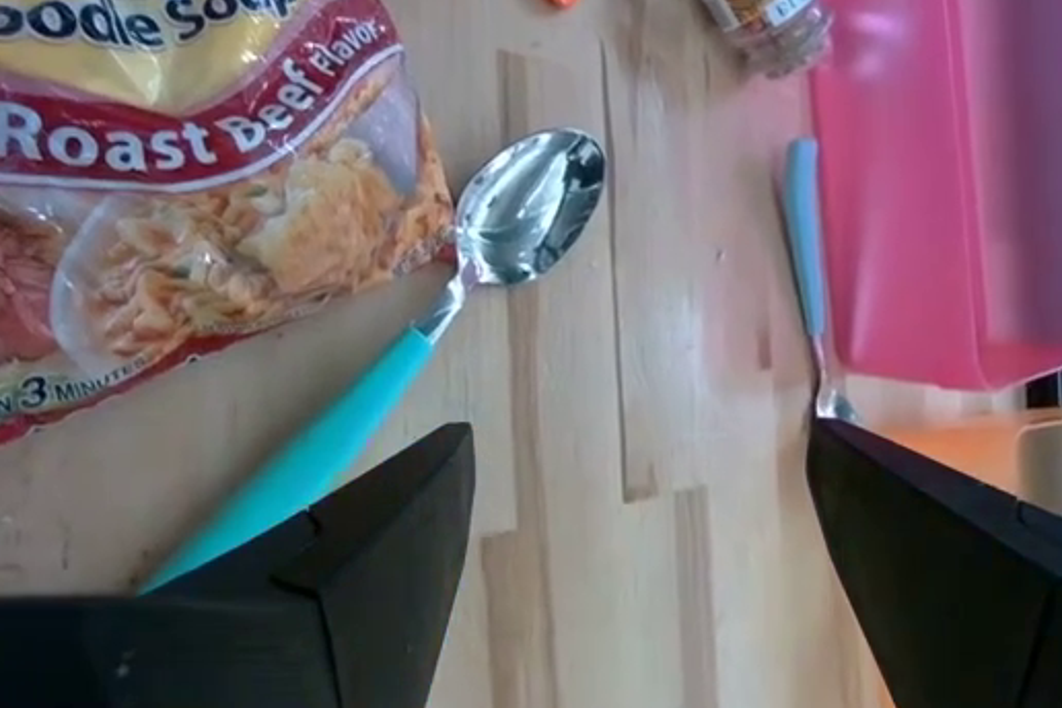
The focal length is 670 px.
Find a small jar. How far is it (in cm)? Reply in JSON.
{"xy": [772, 19], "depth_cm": 25.6}
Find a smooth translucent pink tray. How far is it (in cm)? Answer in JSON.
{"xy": [956, 87], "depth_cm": 26.3}
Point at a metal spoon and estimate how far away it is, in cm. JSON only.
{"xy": [529, 196], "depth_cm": 20.3}
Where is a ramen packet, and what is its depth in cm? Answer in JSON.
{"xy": [192, 180], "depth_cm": 12.9}
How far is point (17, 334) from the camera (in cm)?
11.9
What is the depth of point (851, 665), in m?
0.322
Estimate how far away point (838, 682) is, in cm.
31.6
